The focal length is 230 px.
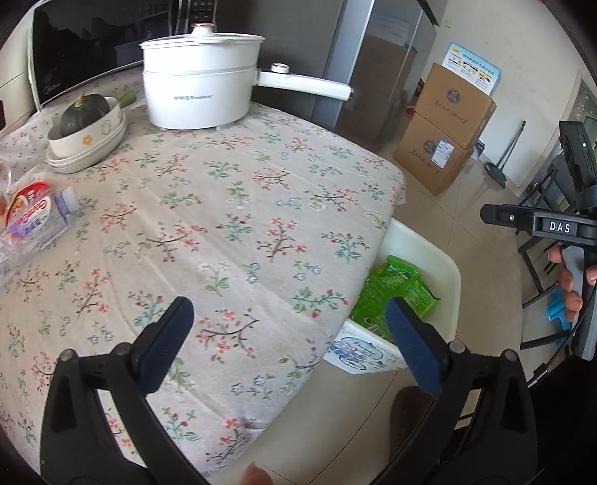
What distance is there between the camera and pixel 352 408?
39.5cm

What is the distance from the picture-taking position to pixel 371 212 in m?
0.307

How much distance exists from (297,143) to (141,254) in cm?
31.3

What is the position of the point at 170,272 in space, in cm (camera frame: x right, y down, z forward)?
(-11.6, 3.6, 20.3)

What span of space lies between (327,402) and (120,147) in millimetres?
655

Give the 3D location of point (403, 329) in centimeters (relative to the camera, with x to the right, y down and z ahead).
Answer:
(4.9, 4.1, 8.4)

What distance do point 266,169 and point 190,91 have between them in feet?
0.613

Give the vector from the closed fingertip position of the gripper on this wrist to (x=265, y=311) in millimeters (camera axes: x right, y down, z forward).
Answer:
(-20, 34, 67)

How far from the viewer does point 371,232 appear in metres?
0.281

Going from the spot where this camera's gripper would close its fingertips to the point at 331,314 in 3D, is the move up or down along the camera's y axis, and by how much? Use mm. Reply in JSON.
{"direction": "down", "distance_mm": 40}

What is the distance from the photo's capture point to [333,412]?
1.264 feet

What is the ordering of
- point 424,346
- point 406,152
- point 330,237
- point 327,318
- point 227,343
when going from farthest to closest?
point 406,152 > point 330,237 > point 327,318 > point 227,343 > point 424,346

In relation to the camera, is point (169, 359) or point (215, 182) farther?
point (215, 182)

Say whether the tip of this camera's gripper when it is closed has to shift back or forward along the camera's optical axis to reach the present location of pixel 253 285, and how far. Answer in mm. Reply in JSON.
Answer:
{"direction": "forward", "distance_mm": 81}

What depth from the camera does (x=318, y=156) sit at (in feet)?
1.227

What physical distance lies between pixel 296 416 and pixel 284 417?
27 millimetres

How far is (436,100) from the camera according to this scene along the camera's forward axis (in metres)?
0.774

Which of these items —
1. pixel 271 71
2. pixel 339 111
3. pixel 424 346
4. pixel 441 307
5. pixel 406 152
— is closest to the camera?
pixel 424 346

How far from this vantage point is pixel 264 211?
0.273 m

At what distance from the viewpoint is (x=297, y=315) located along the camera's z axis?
200 millimetres

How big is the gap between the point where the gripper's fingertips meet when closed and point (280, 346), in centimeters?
7.8

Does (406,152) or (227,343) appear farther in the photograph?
(406,152)

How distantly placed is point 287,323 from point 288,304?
0.061 ft

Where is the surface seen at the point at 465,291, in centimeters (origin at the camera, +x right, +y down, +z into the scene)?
(66.2, 21.2, 65.4)

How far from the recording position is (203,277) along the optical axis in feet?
0.681

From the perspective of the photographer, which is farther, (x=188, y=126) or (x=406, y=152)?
(x=406, y=152)

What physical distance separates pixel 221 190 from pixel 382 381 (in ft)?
1.784
